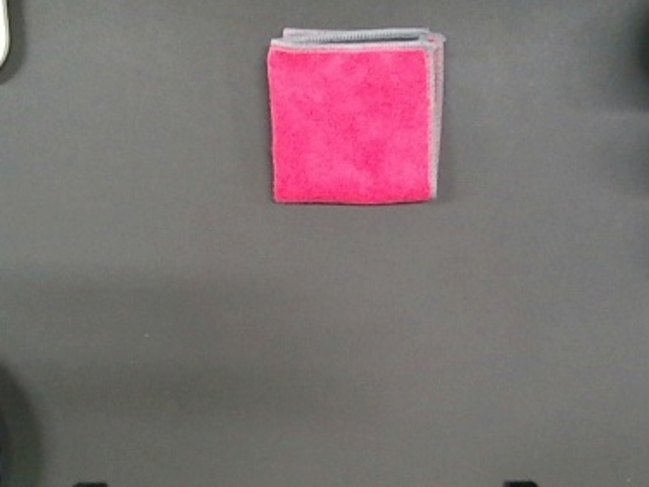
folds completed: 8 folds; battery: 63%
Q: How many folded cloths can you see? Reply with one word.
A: One
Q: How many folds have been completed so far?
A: 8 folds
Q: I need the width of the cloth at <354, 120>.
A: 12 cm
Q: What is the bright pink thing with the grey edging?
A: It is a folded cloth.
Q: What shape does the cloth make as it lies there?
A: It is folded into a rough square.
